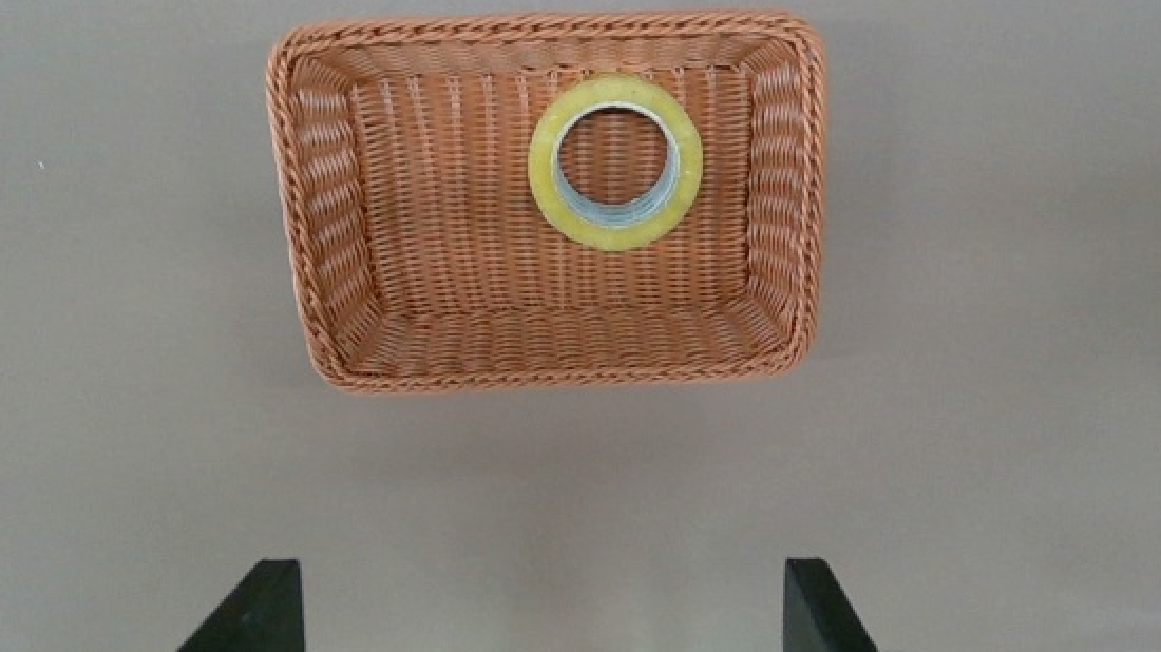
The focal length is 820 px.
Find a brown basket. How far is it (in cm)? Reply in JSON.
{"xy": [438, 281], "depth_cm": 59.3}
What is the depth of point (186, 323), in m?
0.599
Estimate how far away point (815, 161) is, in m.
0.521
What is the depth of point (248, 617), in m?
0.127
